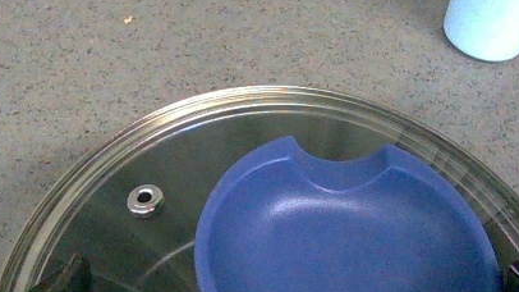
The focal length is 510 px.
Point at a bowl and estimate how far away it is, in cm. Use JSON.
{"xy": [350, 282], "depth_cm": 10.3}
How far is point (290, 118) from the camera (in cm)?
18.4
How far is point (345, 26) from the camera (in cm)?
35.6
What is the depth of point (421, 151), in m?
0.18
